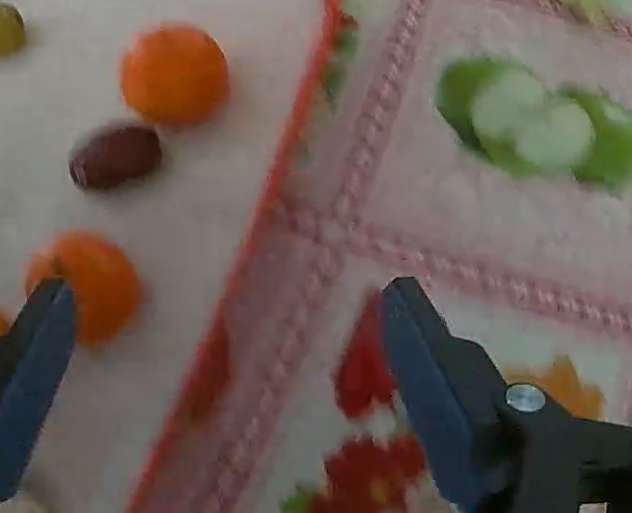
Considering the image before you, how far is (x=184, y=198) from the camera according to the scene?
179 millimetres

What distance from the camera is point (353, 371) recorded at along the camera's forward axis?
16.6 cm

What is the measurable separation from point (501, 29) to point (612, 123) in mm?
59

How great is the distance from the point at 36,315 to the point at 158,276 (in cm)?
8.0

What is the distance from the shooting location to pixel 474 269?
173 millimetres

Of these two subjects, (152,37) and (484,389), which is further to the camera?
(152,37)

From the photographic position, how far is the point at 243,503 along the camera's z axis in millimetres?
154

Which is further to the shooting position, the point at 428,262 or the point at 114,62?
the point at 114,62

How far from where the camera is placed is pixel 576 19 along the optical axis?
0.202 meters

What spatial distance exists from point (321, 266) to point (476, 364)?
0.089m

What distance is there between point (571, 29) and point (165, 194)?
177mm

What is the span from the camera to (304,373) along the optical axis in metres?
0.166

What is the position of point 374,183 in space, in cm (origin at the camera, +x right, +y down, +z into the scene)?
(2.0, -2.4, 18.3)

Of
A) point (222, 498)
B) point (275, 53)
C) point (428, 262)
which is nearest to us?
point (222, 498)

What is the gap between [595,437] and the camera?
8.0 cm

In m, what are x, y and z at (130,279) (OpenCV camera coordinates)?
(-0.054, 0.008, 0.157)

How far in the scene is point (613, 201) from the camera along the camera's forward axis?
178 millimetres

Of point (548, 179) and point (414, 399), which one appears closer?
point (414, 399)

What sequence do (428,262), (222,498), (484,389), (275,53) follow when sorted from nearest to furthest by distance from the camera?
(484,389) → (222,498) → (428,262) → (275,53)

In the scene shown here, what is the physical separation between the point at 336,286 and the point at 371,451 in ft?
0.174

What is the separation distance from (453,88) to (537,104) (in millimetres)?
34

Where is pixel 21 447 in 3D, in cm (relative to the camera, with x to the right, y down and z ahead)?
(-4.5, 3.3, 7.7)

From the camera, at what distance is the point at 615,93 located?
19.0 centimetres
